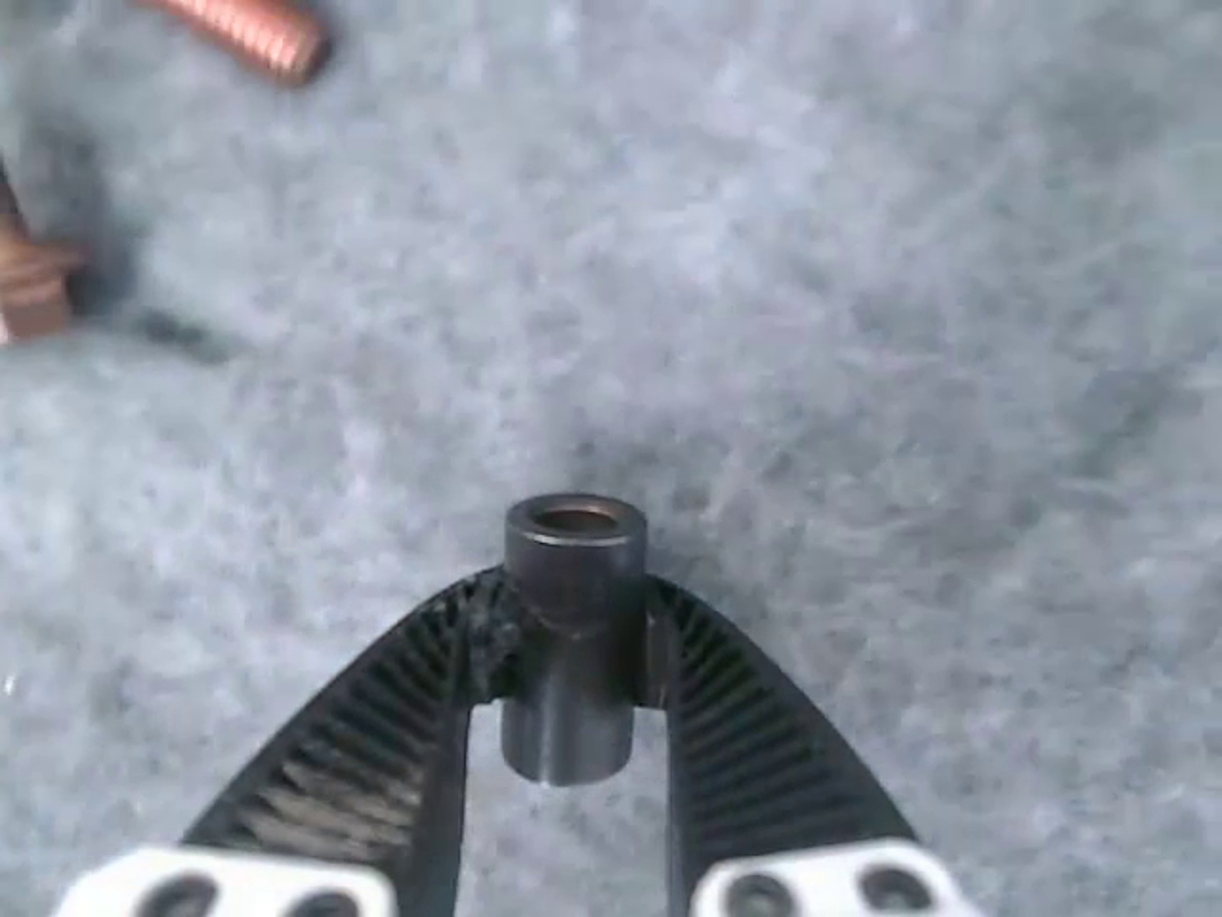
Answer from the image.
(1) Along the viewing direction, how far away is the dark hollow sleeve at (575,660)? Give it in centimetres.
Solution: Close to 11 centimetres.
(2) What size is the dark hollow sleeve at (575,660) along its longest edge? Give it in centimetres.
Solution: Roughly 4 centimetres.
